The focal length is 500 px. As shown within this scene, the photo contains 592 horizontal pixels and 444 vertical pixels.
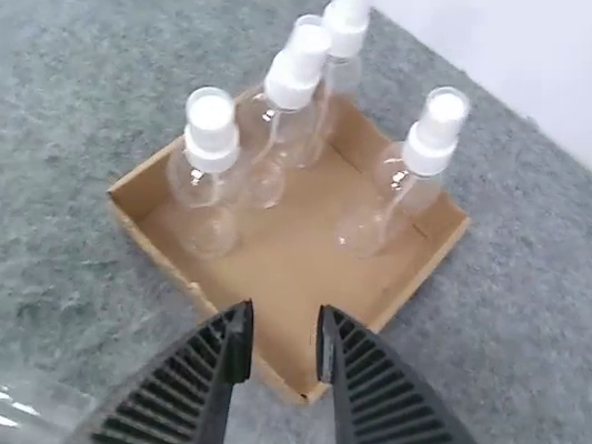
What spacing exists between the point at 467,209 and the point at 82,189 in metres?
0.294

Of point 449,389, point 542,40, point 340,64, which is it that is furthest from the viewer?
point 542,40

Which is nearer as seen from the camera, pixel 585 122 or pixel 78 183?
pixel 78 183

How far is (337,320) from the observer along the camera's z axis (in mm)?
126

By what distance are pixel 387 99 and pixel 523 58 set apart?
0.116 meters

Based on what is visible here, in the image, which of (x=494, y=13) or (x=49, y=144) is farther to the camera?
(x=494, y=13)

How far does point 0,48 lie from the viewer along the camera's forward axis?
380 millimetres

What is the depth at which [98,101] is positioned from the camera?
377 millimetres

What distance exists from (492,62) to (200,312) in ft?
1.090

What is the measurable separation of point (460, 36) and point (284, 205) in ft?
0.736

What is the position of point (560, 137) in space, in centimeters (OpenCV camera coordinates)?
(23.9, -7.7, 45.3)

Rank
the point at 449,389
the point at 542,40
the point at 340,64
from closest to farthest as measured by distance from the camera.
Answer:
the point at 340,64
the point at 449,389
the point at 542,40

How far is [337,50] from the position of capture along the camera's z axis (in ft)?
0.916

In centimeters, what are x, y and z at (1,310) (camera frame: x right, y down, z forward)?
(-16.8, 5.1, 28.9)

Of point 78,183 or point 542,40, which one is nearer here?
point 78,183

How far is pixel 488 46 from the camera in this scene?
17.05 inches

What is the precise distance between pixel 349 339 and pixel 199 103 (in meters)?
0.115

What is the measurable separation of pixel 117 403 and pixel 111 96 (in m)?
0.330

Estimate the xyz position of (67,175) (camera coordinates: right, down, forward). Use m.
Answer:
(-0.153, -0.031, 0.340)

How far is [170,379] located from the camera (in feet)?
0.350

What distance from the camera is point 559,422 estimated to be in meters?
0.360

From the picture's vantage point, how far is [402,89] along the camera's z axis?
0.450 m

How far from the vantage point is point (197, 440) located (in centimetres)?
9.0
